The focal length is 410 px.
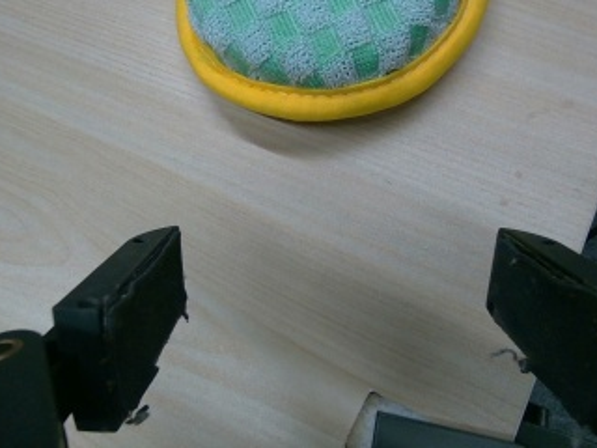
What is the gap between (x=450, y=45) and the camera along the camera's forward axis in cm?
13.7

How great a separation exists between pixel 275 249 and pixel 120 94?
96mm

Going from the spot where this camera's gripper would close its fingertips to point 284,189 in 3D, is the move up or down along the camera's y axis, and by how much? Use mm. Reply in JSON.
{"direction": "up", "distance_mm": 19}

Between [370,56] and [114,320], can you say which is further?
[370,56]

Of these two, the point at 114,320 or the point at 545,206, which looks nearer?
the point at 114,320

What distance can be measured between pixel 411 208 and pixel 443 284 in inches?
1.11

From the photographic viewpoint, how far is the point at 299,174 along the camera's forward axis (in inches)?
5.97

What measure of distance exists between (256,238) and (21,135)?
0.378ft

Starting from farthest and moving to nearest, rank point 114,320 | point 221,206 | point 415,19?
point 221,206 → point 415,19 → point 114,320

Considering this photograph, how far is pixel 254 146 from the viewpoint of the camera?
6.17 inches

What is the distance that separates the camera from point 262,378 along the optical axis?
13.8 cm

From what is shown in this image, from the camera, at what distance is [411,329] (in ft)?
0.441

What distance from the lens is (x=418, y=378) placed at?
0.131m

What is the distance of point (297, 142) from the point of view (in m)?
0.155

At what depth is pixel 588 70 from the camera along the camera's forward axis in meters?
0.145

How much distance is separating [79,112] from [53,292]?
0.247 feet

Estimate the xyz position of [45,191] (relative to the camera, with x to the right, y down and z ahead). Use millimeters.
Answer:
(-104, -13, 166)

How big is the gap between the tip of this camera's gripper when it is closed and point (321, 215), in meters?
0.036

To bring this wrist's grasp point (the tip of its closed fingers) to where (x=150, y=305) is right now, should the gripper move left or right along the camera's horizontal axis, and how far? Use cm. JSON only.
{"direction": "left", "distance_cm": 3.7}

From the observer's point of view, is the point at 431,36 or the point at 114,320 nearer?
the point at 114,320

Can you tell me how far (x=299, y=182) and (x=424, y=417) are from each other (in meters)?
0.089

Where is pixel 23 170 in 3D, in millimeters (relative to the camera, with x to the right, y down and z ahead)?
(-116, -22, 170)

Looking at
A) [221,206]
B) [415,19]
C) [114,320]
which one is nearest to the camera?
[114,320]

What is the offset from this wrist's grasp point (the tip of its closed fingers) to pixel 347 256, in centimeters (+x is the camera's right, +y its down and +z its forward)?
(0.8, 0.5, 3.0)

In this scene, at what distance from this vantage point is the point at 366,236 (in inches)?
5.64

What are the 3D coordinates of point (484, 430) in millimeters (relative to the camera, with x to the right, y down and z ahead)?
(58, 64, 125)
